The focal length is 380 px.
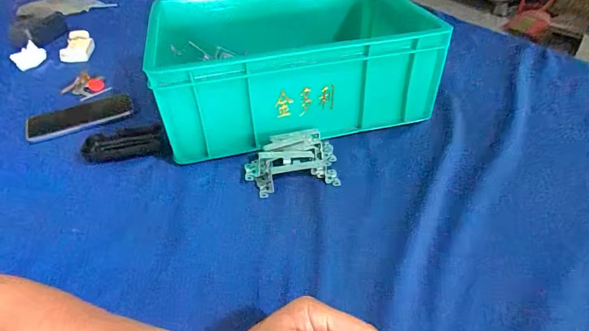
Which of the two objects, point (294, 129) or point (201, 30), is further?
point (201, 30)

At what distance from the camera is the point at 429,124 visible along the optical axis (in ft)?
1.896

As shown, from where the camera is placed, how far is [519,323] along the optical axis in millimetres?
344

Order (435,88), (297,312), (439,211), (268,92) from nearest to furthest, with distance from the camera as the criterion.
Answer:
(297,312) → (439,211) → (268,92) → (435,88)

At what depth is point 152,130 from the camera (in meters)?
0.583

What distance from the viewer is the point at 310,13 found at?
0.711 m

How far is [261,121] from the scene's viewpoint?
53.2cm

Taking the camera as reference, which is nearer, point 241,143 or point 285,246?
point 285,246

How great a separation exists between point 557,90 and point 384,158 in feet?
1.152

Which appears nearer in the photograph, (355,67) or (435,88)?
(355,67)

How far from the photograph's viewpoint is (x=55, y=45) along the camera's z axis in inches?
34.44

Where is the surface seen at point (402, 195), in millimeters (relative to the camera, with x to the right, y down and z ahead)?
(135, 37, 478)

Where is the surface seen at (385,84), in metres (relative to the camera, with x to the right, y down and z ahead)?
(0.127, -0.113, 0.533)

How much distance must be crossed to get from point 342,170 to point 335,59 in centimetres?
14.6

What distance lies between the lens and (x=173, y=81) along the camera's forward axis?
1.512ft

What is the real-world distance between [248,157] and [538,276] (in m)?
0.367

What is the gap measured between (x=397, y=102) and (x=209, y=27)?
0.379 m

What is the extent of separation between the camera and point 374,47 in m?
0.488

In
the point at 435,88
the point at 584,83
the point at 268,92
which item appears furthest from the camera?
the point at 584,83

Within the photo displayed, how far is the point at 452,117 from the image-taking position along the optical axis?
0.586 meters

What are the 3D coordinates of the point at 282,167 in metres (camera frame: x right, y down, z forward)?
(-0.015, 0.002, 0.486)

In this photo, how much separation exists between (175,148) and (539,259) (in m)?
0.452

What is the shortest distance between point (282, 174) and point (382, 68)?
7.72 inches
